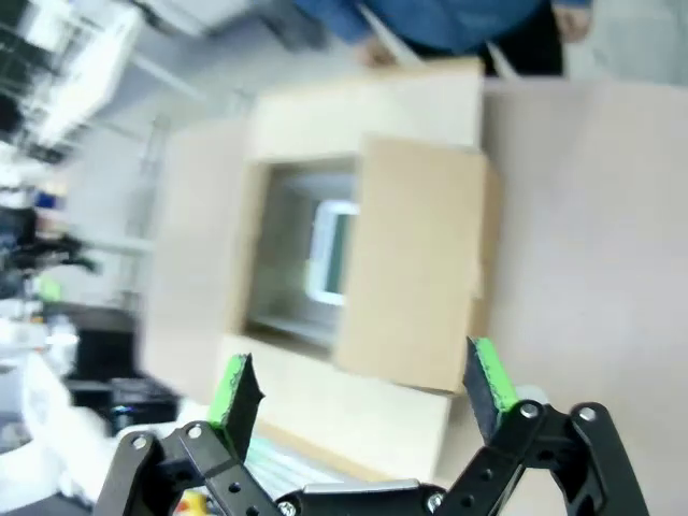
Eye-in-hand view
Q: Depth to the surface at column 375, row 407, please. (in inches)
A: It's 16.0 in away.
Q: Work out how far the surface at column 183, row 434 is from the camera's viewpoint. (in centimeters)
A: That's 9.7 cm.
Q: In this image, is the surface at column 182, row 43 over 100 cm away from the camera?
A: Yep.
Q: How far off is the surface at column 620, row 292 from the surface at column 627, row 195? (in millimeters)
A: About 116 mm, straight-line.
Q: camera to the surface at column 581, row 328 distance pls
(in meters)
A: Around 0.390 m.
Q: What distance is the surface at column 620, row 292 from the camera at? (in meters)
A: I'd estimate 0.369 m.
